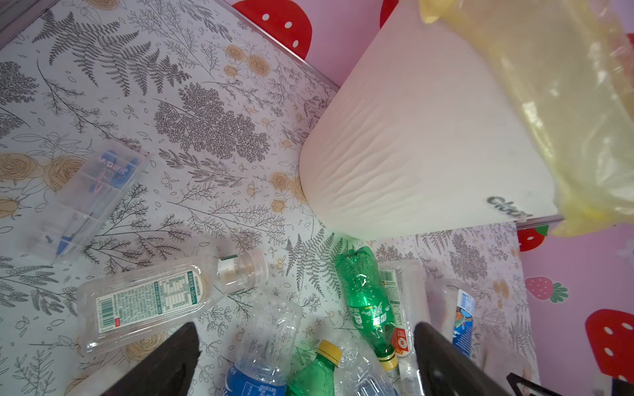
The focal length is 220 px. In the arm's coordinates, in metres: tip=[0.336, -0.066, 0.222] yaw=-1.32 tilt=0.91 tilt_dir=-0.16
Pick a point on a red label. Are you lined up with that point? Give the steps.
Red label: pixel (399, 337)
Spot straight below the gripper: (224, 310)
Gap right in the picture ~ 0.241 m
Gap up in the picture ~ -0.040 m
Picture right, in the arm's axes = (cos(yaw), sin(yaw)) = (cos(-1.32), sin(-1.32)) = (0.248, -0.969)
Picture up, in the arm's axes = (-sin(yaw), cos(yaw)) = (0.969, 0.248)
Move = gap right * picture right + gap up * picture up = 0.241 * (0.248, -0.969) + (-0.040) * (0.969, 0.248) = (0.021, -0.243) m
New position = tip + move = (0.336, -0.066) + (0.021, -0.243) = (0.357, -0.309) m
Length of the move = sqrt(0.021**2 + (-0.243)**2) = 0.244 m
Lined up (within 0.02 m)? 0.244 >= 0.02, so no
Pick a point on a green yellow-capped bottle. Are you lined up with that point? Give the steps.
Green yellow-capped bottle: pixel (355, 264)
Spot straight below the gripper: (224, 310)
Gap right in the picture ~ 0.166 m
Gap up in the picture ~ 0.053 m
Picture right, in the arm's axes = (cos(yaw), sin(yaw)) = (cos(-1.32), sin(-1.32)) = (0.248, -0.969)
Picture up, in the arm's axes = (-sin(yaw), cos(yaw)) = (0.969, 0.248)
Move = gap right * picture right + gap up * picture up = 0.166 * (0.248, -0.969) + 0.053 * (0.969, 0.248) = (0.093, -0.148) m
New position = tip + move = (0.336, -0.066) + (0.093, -0.148) = (0.429, -0.214) m
Length of the move = sqrt(0.093**2 + (-0.148)**2) = 0.175 m
Lined up (within 0.02 m)? 0.175 >= 0.02, so no
